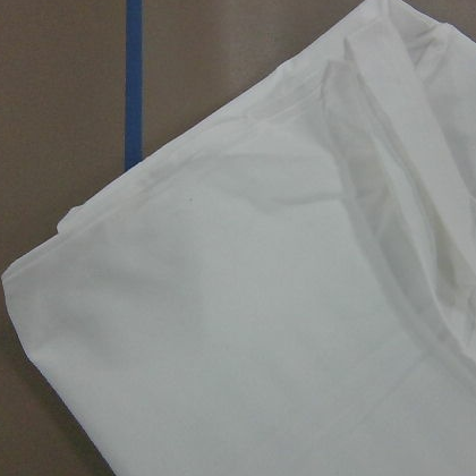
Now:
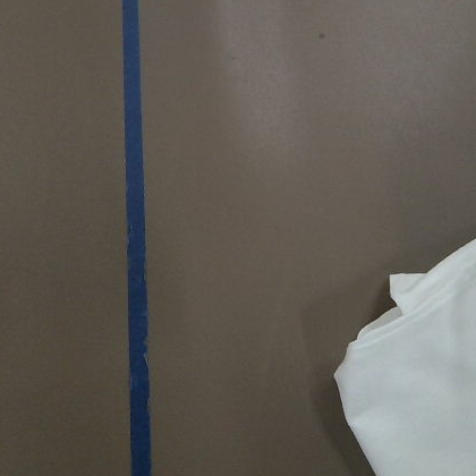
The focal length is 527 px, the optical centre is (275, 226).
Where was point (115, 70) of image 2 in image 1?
[115, 111]
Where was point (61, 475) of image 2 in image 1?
out of view
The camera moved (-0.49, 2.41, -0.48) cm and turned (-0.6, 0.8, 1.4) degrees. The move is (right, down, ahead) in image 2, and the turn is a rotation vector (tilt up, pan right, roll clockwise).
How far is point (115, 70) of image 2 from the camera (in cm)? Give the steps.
Match in image 1: (115, 111)
Lens distortion: small
With the camera's turn undone = (115, 111) rotated by (0.6, -0.8, -1.4) degrees = (104, 109)
Shift in y = 109 - 70 = 39 px
Pixels from centre = 109 - 226 = -117 px
Depth = (focal length · move down - pixels from centre · move ahead) / shift = (527 · 2.41 - (-117) · (-0.48)) / 39 = (1270.07 - 56.16) / 39 = 1213.91 / 39 = 31.1 cm
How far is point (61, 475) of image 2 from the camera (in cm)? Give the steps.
Match in image 1: out of view, so can't triangulate
Depth by eye ≈ 25.6 cm
